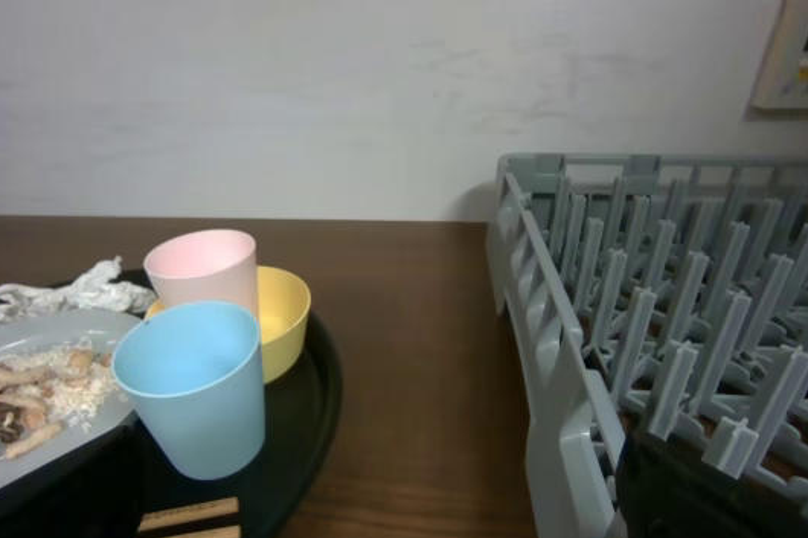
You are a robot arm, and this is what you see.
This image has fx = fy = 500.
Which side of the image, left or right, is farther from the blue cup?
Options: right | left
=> right
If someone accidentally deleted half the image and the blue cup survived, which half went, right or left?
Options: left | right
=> right
